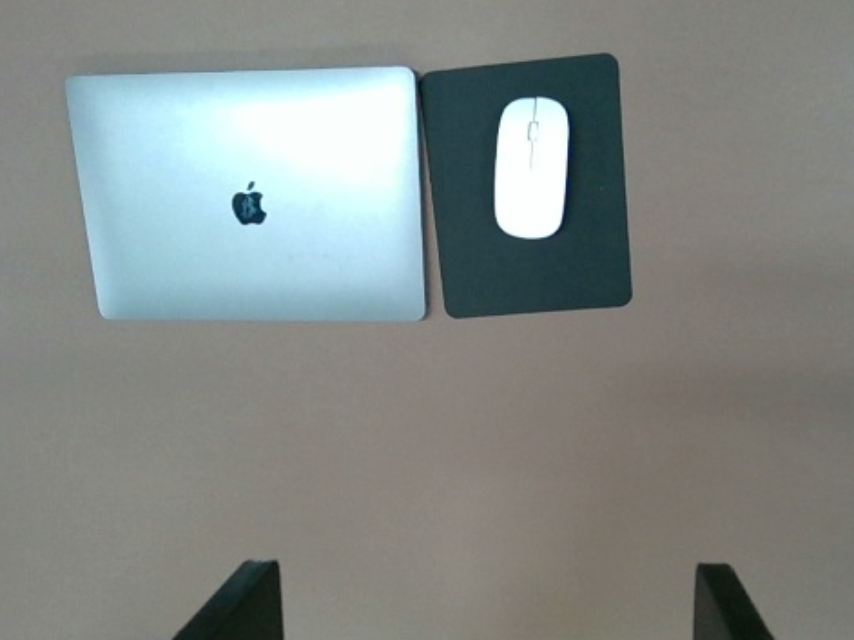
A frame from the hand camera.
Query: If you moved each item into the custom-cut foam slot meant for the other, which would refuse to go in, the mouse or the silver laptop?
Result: The silver laptop
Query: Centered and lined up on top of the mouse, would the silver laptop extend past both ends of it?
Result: Yes
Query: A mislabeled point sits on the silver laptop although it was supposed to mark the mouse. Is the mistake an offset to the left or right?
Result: Left
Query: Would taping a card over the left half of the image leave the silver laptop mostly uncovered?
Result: No
